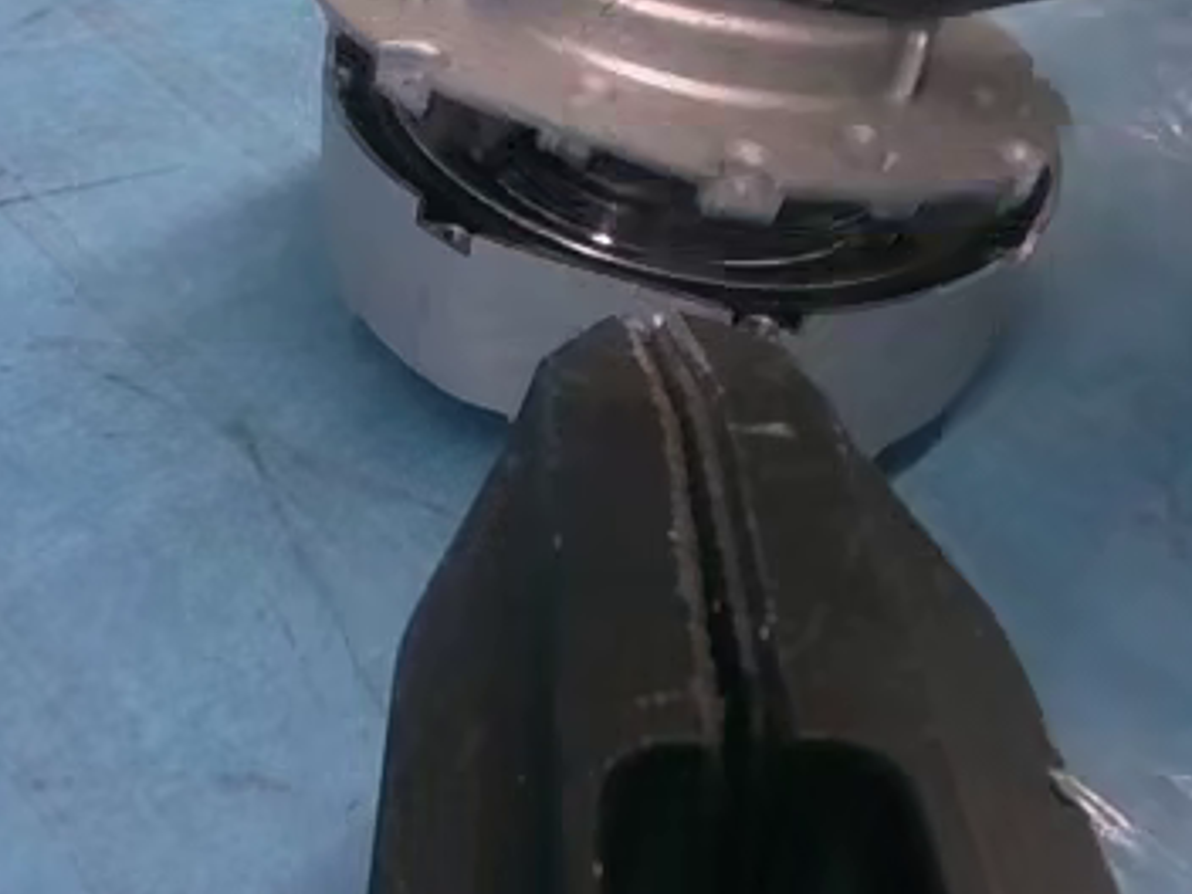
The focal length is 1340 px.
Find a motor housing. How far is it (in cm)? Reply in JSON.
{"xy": [441, 279], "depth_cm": 14.7}
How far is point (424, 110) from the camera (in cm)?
14.9
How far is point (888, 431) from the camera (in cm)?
16.3
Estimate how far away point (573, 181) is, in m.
0.148
